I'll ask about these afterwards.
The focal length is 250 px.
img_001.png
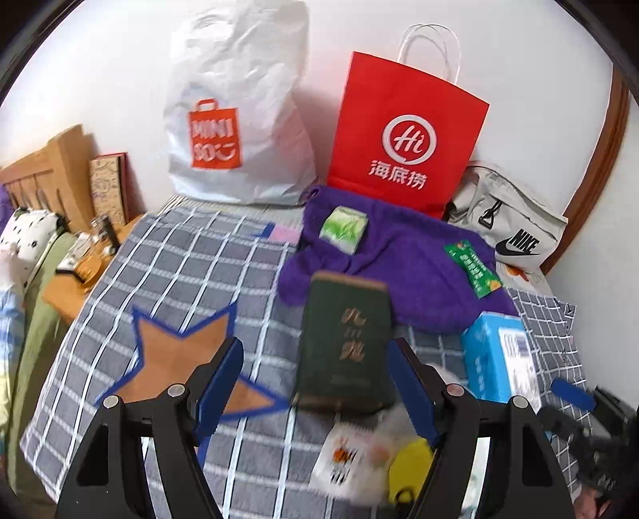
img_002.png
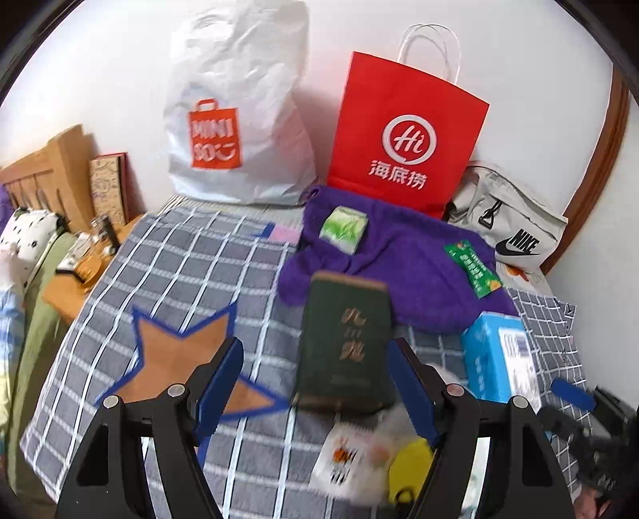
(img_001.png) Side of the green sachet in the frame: right.
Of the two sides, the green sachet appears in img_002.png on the right.
